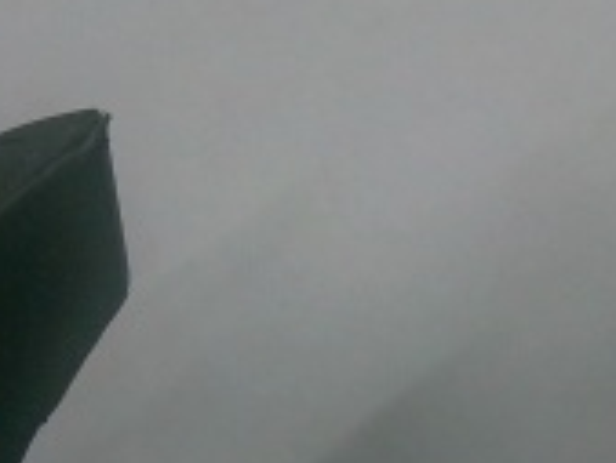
Q1. What's the depth of the point at column 566, row 74 in this frame? Answer in cm. Reply in plain English.
A1. 16.1 cm or so.

Q2. I need to know which is nearer the camera, the point at column 450, row 118 or the point at column 424, row 432. Reply in plain English.
A2. It's the point at column 424, row 432.

Q3. in the picture how much farther away the point at column 406, row 147 is than the point at column 595, row 373
Answer in cm. Reply in plain English.
A3. Estimated 3.6 cm.

Q4. Give the depth of the point at column 224, row 216 relative to the camera. Answer in cm. Reply in plain English.
A4. Roughly 17.0 cm.

